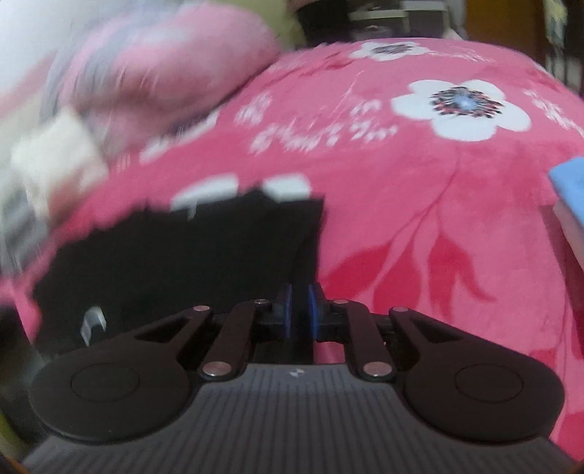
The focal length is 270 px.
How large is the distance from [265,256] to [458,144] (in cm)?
25.4

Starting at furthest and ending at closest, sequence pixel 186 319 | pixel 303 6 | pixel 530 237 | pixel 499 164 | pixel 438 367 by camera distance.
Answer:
1. pixel 303 6
2. pixel 499 164
3. pixel 530 237
4. pixel 186 319
5. pixel 438 367

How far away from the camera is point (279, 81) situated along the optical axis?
23.01 inches

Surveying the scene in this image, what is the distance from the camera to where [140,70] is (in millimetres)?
426

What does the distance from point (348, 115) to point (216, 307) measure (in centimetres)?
31.2

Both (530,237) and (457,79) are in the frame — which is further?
(457,79)

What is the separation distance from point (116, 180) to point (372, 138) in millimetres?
518

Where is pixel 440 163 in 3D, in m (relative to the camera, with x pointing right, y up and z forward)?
(0.154, 0.068, 0.259)

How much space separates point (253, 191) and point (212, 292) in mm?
122

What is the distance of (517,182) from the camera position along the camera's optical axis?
0.21 metres

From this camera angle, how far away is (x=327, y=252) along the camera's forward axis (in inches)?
8.84

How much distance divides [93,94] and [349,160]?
25.57 inches

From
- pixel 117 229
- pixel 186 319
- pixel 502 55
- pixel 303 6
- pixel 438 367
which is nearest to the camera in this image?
pixel 438 367

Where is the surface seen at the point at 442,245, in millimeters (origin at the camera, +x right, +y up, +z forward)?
(117, -15, 198)

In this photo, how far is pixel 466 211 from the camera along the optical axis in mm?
211

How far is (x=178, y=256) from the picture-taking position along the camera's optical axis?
256mm

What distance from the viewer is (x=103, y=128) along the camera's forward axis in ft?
1.80

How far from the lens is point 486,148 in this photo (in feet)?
0.84

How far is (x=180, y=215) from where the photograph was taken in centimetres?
31.0

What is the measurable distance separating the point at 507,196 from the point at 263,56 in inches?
29.26

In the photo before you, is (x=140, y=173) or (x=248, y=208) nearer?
(x=248, y=208)

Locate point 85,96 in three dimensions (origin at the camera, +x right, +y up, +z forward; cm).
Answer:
(-55.0, 33.9, 48.8)

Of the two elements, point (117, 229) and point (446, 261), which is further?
point (117, 229)
